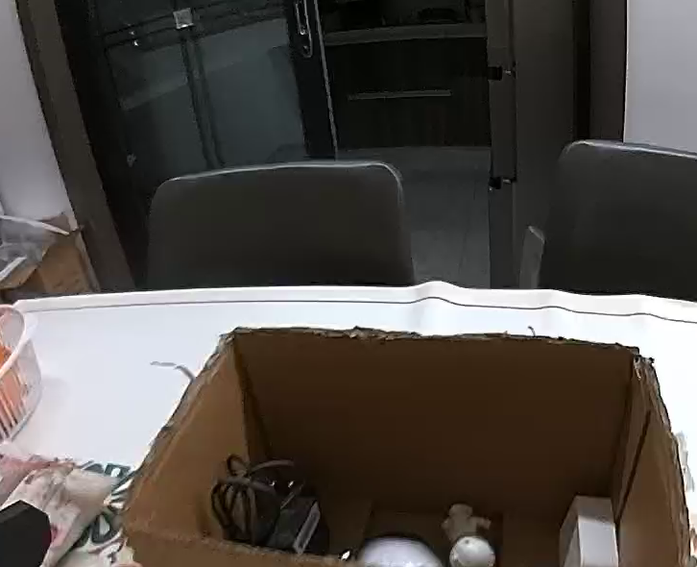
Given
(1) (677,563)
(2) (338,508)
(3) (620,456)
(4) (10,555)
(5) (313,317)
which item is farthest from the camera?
(5) (313,317)

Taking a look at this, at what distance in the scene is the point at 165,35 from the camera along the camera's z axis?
60.17 inches

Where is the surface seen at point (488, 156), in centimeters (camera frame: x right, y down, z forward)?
(76.5, -74.2, 324.5)

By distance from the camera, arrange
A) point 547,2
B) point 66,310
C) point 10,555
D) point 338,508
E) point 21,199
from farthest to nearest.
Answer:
point 21,199, point 547,2, point 66,310, point 338,508, point 10,555

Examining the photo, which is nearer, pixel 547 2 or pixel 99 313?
pixel 99 313

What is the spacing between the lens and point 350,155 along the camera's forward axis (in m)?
3.326

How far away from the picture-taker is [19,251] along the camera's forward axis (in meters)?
1.679

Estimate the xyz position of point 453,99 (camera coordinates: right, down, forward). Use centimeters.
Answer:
(55.5, -104.3, 315.9)

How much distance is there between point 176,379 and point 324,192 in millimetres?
297

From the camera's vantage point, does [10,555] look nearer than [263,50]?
Yes

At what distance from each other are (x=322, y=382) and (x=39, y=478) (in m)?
0.240

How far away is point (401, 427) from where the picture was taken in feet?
1.122

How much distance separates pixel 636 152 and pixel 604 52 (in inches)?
24.16

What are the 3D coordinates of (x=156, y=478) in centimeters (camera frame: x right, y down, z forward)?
(-9.1, 8.6, 25.5)

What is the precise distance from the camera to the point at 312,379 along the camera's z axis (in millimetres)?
342

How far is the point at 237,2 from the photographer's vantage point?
4.726ft

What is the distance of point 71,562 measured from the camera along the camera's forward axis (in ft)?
1.264

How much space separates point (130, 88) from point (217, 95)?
29.0 cm

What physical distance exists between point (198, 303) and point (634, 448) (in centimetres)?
54.8

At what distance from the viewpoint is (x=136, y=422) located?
521 millimetres

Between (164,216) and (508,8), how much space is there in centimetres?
110.6

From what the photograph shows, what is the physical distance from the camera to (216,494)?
295mm

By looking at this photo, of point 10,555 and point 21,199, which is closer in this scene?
point 10,555
